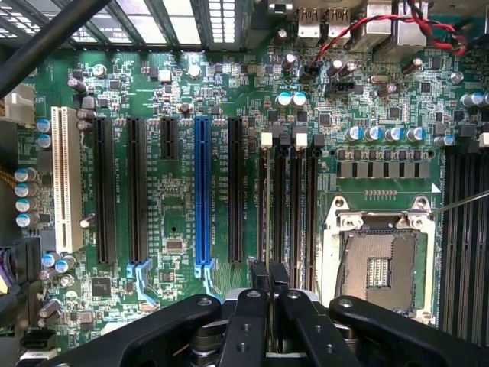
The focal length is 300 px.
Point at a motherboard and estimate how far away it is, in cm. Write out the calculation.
Position in the image: (179, 168)
Edges: (17, 204), (442, 175)
Apparent size = √((442 − 17)² + (204 − 175)²) = 426 px
Real size ≈ 27.2 cm
Distance = focal length × real size ÷ apparent size = 300 × 27.2 ÷ 426 = 19.2 cm
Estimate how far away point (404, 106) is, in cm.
19.6
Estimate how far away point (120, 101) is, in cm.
18.8
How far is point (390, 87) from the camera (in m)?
0.182
